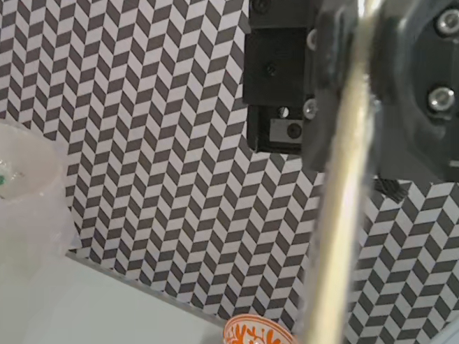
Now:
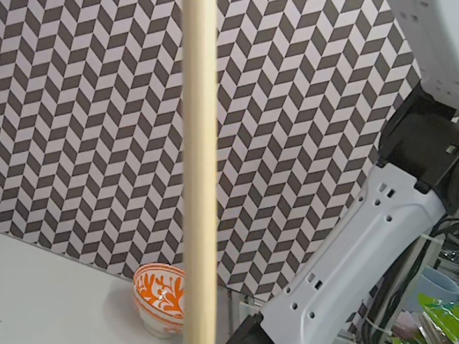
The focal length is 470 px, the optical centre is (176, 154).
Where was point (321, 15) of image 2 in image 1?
hidden
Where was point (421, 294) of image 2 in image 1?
out of view
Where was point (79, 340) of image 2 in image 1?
out of view
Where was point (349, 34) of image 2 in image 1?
out of view
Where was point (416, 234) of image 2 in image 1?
out of view
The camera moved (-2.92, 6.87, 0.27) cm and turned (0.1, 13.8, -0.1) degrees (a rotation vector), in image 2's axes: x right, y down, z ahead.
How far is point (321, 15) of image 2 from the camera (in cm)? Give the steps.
Match in image 1: hidden, so can't triangulate
Depth ≈ 64.3 cm
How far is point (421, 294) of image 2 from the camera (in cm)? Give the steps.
Match in image 1: out of view, so can't triangulate
Depth ≈ 75.2 cm
